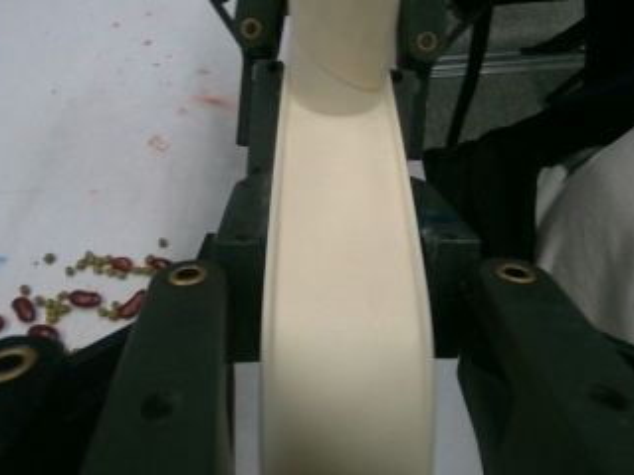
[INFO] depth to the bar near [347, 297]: 7.0 cm
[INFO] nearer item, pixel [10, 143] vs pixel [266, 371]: pixel [266, 371]
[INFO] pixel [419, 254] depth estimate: 7.5 cm
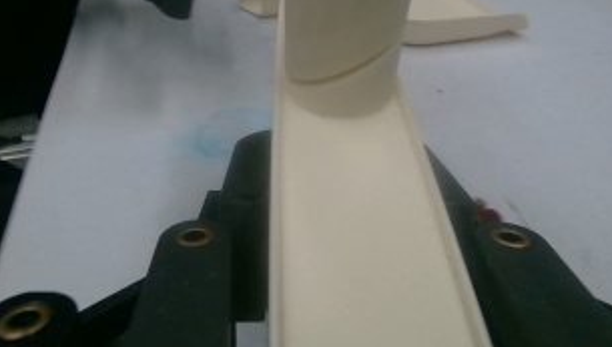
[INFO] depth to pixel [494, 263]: 6.9 cm
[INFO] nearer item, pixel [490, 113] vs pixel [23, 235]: pixel [23, 235]
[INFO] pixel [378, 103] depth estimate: 10.2 cm
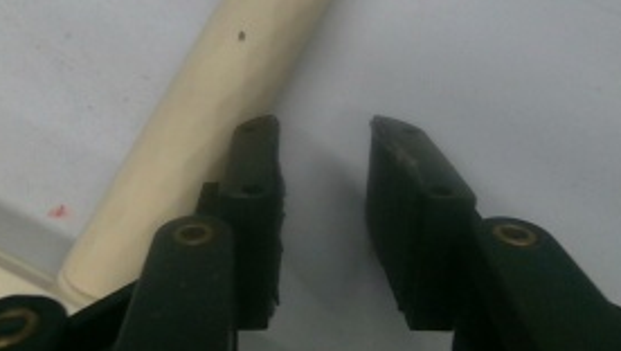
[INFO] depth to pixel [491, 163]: 12.3 cm
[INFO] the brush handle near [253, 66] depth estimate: 11.0 cm
